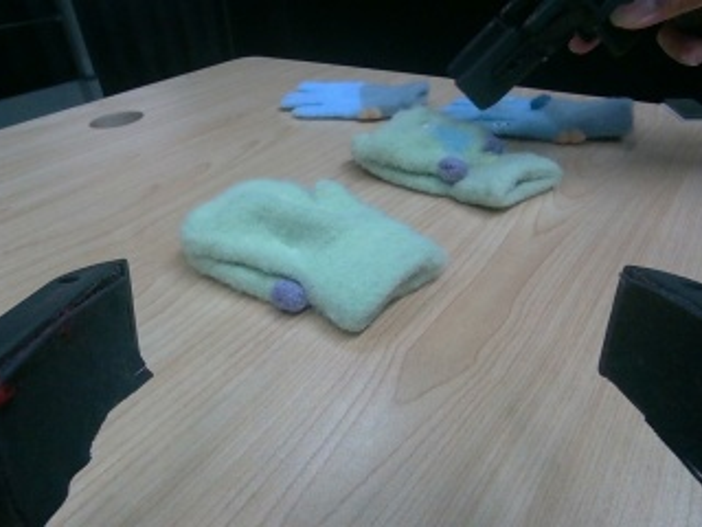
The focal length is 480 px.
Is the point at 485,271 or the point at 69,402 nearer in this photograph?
the point at 69,402

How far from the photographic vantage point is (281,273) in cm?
20.2

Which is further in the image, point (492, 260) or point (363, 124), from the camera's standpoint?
point (363, 124)

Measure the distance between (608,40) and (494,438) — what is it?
0.715 ft

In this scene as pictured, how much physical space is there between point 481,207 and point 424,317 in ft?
0.324

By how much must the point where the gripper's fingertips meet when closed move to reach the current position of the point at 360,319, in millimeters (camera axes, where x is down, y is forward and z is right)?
(14, 71, 0)

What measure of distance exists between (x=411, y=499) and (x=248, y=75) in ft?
1.706

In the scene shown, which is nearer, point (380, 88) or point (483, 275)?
point (483, 275)

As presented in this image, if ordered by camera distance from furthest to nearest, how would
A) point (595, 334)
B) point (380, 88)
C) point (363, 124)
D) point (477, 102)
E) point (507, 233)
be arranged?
1. point (380, 88)
2. point (363, 124)
3. point (477, 102)
4. point (507, 233)
5. point (595, 334)

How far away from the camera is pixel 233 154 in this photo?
35.0 centimetres

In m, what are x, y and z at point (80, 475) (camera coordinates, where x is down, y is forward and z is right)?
(0.065, 0.141, -0.083)

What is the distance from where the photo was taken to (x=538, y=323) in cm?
19.1

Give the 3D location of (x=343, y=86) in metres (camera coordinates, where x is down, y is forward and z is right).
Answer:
(-0.163, 0.439, -0.008)

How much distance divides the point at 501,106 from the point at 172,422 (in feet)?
1.095

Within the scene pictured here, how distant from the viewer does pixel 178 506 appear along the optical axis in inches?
5.25

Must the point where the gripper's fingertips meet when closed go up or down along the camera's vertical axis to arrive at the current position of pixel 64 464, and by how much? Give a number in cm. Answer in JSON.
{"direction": "down", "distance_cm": 2.2}

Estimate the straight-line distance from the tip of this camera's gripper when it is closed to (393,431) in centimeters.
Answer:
6.1

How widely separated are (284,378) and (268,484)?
4.0 centimetres

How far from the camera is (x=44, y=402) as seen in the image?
0.209 feet

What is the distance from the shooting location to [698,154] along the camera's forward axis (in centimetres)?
31.5

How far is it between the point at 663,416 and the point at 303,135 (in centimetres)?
33.4

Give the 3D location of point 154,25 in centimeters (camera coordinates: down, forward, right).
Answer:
(-57.7, 112.2, -47.6)

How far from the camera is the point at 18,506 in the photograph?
58 millimetres

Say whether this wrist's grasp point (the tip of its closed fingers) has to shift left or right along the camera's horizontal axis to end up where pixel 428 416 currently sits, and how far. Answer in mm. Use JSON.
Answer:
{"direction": "right", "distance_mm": 22}

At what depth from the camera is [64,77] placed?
1241mm

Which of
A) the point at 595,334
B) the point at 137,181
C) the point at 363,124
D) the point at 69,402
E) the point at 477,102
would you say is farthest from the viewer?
the point at 363,124

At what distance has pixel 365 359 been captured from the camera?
0.585ft
